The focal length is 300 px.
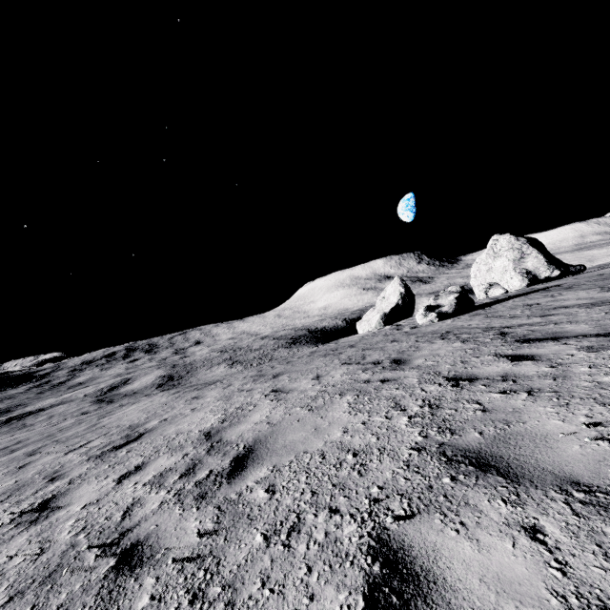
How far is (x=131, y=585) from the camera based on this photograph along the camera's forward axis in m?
2.00

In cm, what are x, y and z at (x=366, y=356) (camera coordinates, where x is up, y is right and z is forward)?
(-144, 170, 845)

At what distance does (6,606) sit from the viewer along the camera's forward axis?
84.3 inches

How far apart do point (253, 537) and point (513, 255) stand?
3163cm

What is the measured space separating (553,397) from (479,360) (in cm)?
203

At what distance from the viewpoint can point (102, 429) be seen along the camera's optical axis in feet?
29.3

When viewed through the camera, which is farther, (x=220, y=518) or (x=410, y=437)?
(x=410, y=437)

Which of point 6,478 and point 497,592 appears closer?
point 497,592

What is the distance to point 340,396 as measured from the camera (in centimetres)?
513

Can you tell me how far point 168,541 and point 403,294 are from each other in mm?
32710

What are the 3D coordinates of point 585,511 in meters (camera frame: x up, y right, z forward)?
(-1.08, 1.47, 1.60)

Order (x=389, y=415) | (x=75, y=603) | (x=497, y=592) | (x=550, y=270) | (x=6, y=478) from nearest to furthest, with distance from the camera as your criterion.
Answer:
1. (x=497, y=592)
2. (x=75, y=603)
3. (x=389, y=415)
4. (x=6, y=478)
5. (x=550, y=270)

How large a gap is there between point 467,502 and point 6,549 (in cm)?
429

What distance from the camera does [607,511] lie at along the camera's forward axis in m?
1.56

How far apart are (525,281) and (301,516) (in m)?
29.8

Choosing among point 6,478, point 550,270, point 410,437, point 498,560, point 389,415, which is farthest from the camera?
point 550,270

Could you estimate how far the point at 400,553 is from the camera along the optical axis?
167 centimetres

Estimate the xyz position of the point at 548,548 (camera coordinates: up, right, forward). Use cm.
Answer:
(-116, 116, 146)

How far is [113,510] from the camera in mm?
3207

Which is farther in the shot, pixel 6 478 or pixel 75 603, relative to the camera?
pixel 6 478

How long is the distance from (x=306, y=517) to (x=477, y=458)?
1.35 m

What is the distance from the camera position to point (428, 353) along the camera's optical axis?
668cm

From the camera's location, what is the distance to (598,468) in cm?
187
